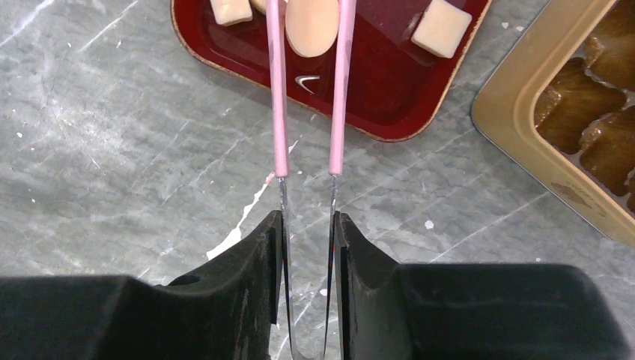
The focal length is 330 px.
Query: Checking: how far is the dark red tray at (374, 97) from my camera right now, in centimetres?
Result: approx. 22 centimetres
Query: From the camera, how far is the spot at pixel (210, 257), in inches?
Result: approx. 9 inches
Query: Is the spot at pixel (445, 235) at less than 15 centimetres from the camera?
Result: nope
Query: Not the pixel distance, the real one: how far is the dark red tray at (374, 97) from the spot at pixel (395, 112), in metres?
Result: approx. 0.02 metres
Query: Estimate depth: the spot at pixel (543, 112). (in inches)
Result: approx. 9 inches
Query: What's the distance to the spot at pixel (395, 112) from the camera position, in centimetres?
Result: approx. 22 centimetres
